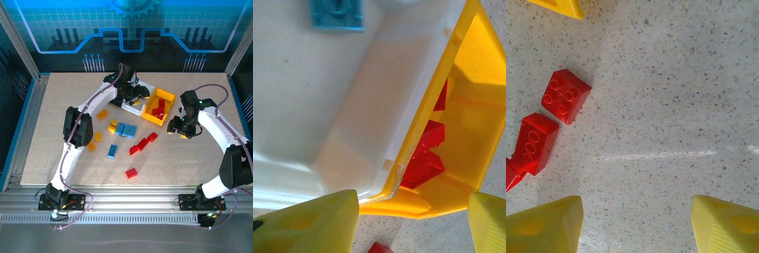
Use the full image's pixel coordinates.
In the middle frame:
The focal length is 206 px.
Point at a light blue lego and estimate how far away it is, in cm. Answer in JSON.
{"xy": [336, 13], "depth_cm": 13.7}
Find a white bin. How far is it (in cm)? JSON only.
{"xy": [321, 105], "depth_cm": 16.1}
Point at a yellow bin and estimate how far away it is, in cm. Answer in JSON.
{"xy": [489, 63], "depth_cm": 19.5}
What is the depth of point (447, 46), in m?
0.127
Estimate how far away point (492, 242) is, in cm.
6.6
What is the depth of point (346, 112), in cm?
16.4
